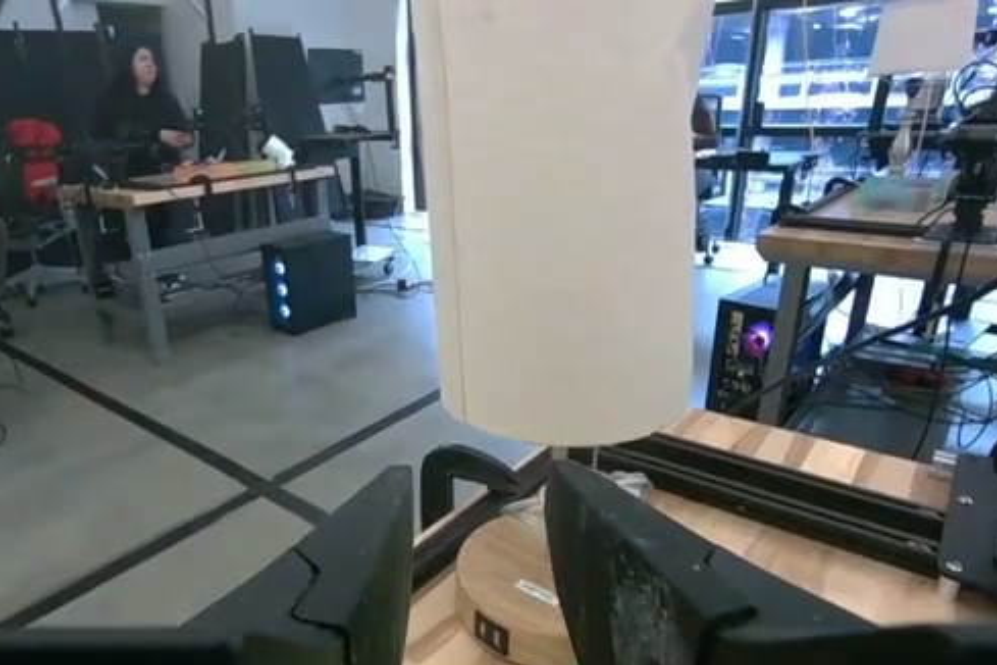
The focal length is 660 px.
For the white cylinder at (555, 80), what's the left/right correction for the gripper (inches)?
Answer:
1.9 right
How big a vertical shift, in the end effector's frame, aims the gripper at the white cylinder at (555, 80) (inches)?
Answer:
3.1 up
Is the white cylinder at (555, 80) still farther away than 4.5 inches along the line the tool tip is pointing?
Answer:
yes
